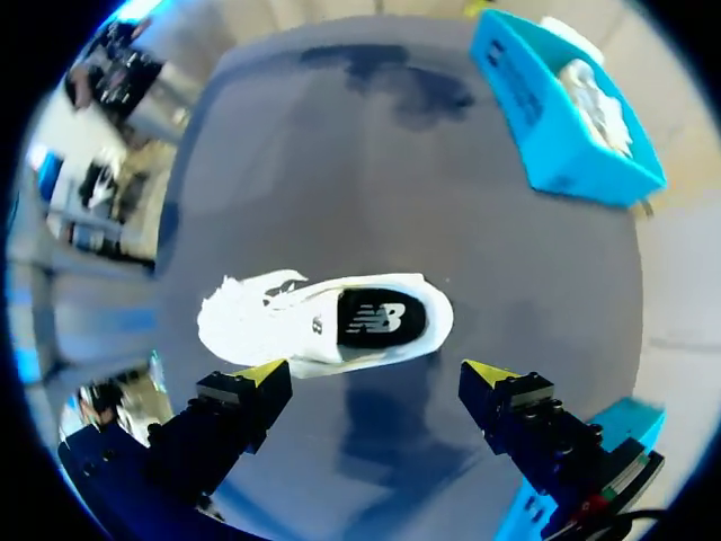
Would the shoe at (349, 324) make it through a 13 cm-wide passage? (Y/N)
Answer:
Y
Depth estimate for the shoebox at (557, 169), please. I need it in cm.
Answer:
~21.4 cm
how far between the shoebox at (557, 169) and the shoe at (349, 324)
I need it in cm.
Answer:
~31.8 cm
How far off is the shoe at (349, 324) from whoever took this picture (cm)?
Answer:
~23.4 cm
